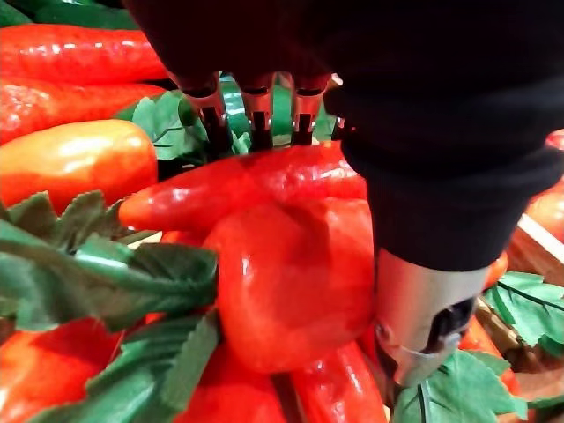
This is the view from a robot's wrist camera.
Input: Camera distance of the spot at [177, 150] in m?
Output: approximately 0.148 m
Input: From the viewpoint of this shot, is the red pepper at [263, 189] under 0.06 m away? (yes/no)
Output: no
Input: What's the camera's distance to the spot at [275, 280] in m?
Output: approximately 0.077 m
Input: If you stretched a string from the spot at [177, 150] straight to the red pepper at [263, 189], how long would it be in m?
Output: approximately 0.075 m
Input: Work out how far the spot at [258, 331] is from the spot at [159, 268]. Give it in m.
Output: approximately 0.038 m
Input: Check: the spot at [258, 331] nearer than 0.098 m to camera? (yes/no)
Output: yes
Input: Give the depth of the spot at [292, 256] relative to the camera. Give it in m.
Output: approximately 0.080 m
